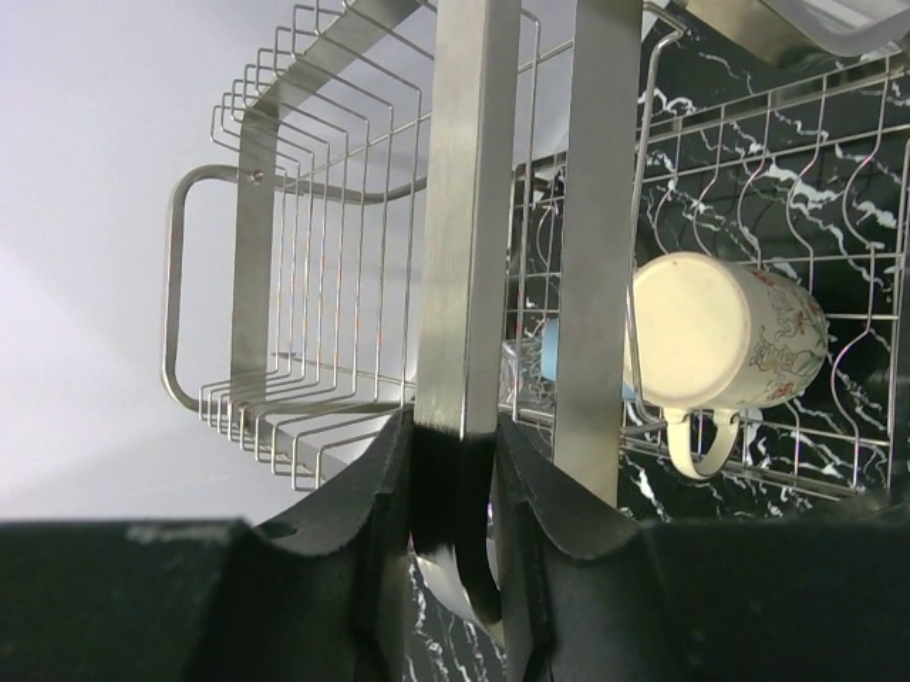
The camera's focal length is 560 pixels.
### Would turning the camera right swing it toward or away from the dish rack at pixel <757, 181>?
Toward.

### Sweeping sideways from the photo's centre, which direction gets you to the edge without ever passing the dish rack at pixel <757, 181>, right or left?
Left.

